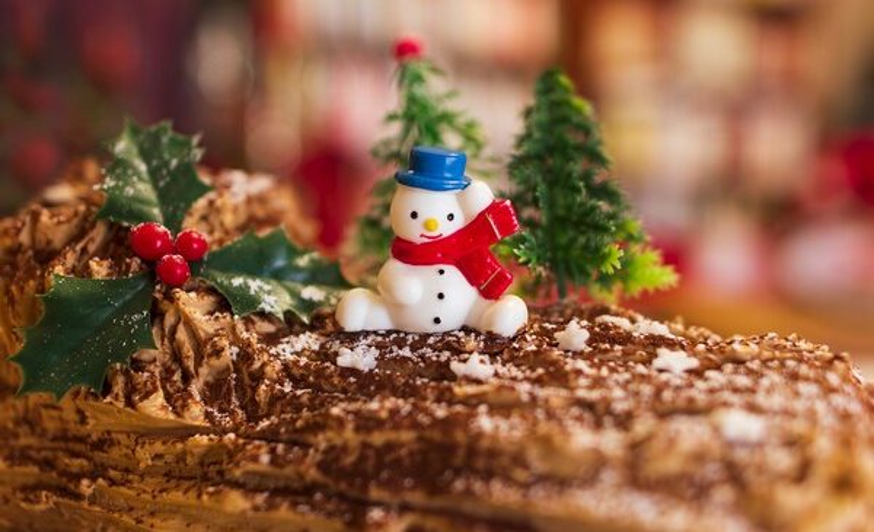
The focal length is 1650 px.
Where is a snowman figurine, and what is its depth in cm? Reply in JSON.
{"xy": [440, 255], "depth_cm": 32.4}
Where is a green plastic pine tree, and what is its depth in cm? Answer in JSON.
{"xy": [576, 203], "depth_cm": 35.6}
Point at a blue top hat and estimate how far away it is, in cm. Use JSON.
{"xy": [434, 169], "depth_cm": 32.0}
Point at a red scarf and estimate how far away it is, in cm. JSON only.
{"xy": [469, 249], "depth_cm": 32.4}
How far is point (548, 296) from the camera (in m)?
0.369
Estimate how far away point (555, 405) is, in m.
0.291
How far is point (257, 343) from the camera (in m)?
0.326
